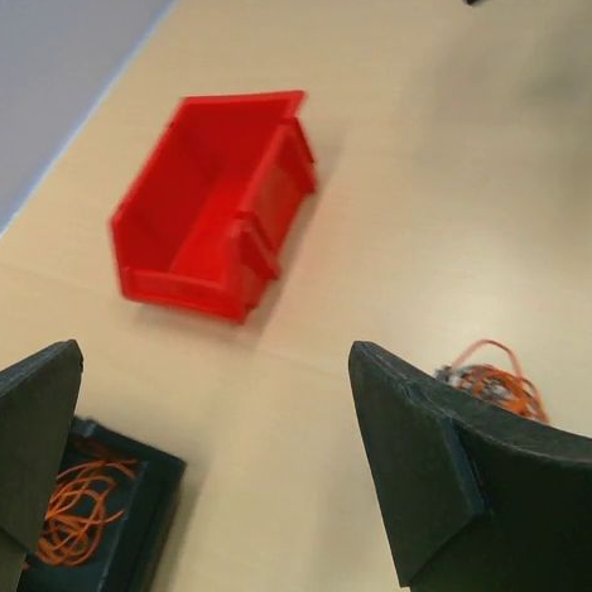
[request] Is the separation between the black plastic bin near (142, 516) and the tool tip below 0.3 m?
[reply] yes
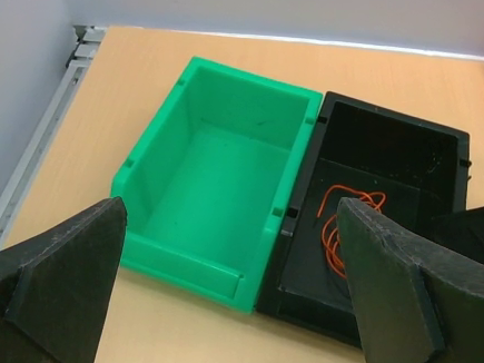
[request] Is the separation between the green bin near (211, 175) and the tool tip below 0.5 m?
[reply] yes
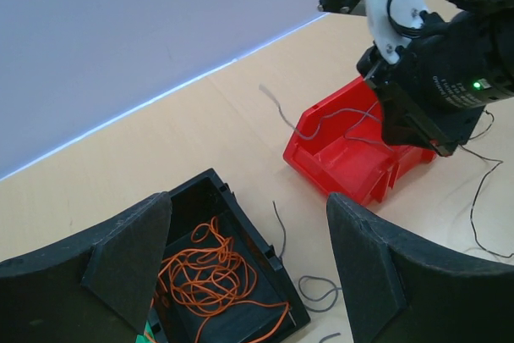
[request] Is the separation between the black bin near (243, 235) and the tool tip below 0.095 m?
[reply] no
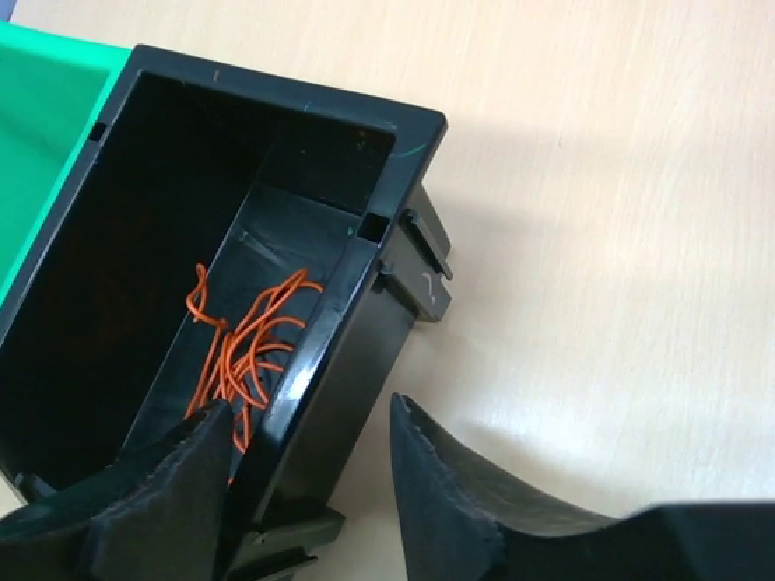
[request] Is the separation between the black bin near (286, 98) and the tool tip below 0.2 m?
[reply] yes
